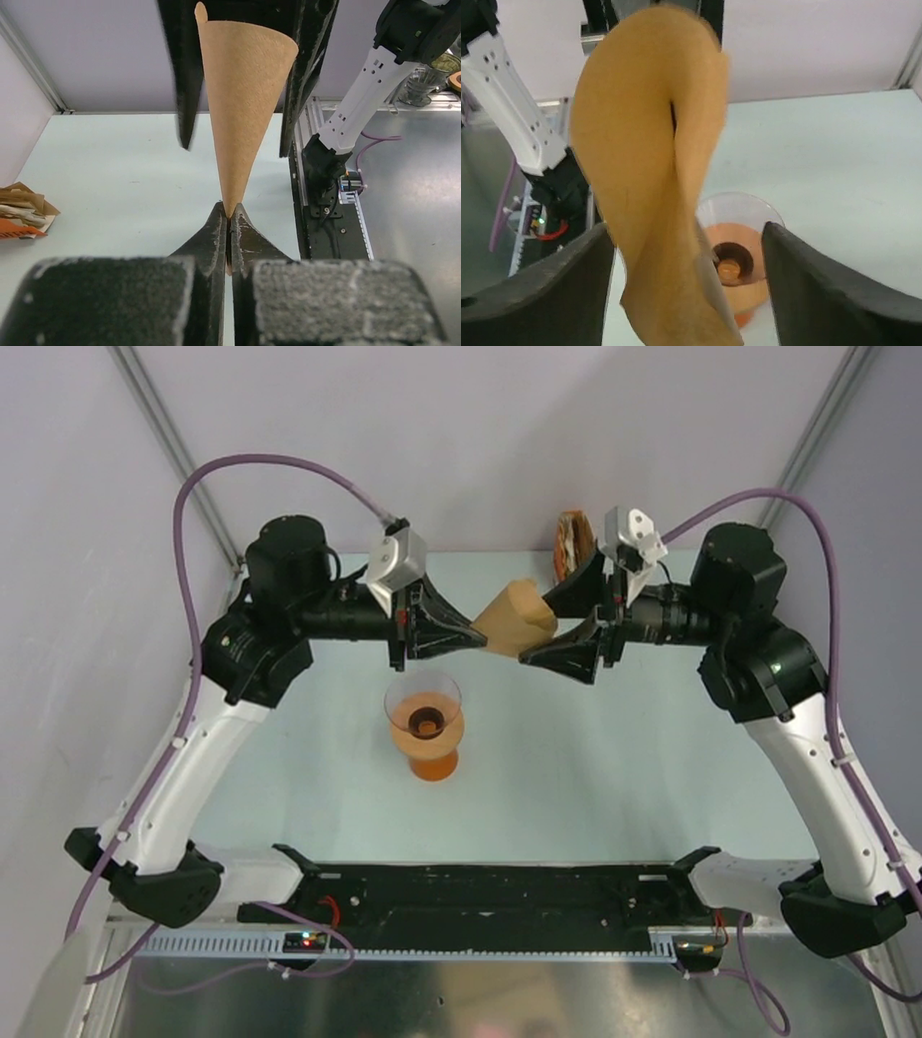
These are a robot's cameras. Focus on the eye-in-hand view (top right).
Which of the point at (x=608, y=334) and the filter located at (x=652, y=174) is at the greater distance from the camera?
My answer is the point at (x=608, y=334).
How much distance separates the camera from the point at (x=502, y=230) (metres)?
The point at (x=502, y=230) sits about 0.674 m away.
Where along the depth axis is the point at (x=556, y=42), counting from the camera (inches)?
I'd estimate 31.1 in.
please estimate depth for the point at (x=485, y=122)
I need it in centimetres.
Somewhere near 84.8 cm.
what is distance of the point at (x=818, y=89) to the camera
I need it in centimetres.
It's about 95.8 cm away.
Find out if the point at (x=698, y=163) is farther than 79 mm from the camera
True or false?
true
